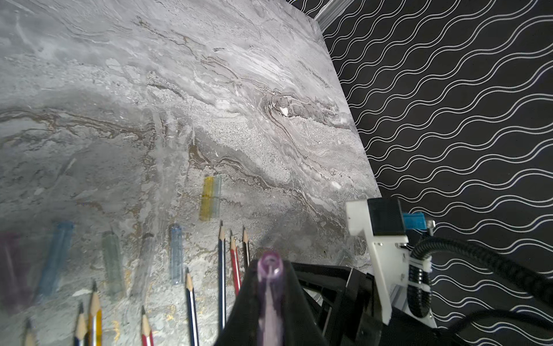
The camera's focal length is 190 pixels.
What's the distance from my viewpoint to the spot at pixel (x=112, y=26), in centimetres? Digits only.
20.7
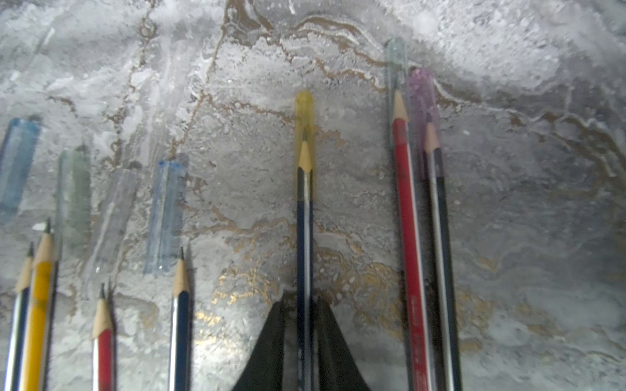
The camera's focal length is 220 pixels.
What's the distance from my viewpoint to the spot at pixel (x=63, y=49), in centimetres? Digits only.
11.5
